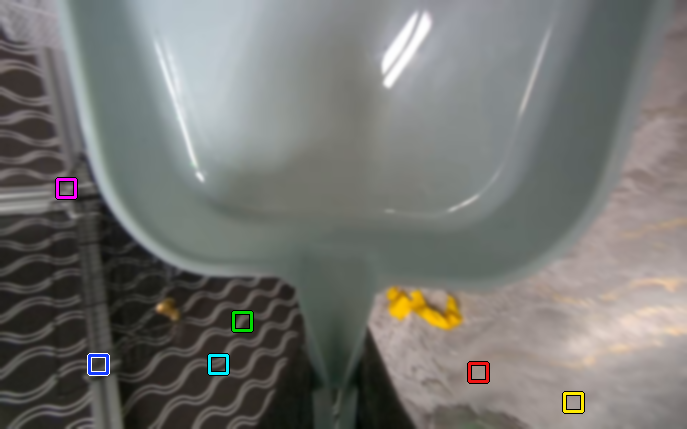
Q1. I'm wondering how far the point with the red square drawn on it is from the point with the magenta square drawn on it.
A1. 0.824 m

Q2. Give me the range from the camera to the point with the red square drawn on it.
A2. 0.342 m

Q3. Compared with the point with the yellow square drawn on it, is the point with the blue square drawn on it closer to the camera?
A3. No

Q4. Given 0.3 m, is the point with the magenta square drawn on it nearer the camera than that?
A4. No

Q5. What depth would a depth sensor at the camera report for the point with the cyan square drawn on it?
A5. 0.493 m

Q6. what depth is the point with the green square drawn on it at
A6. 0.564 m

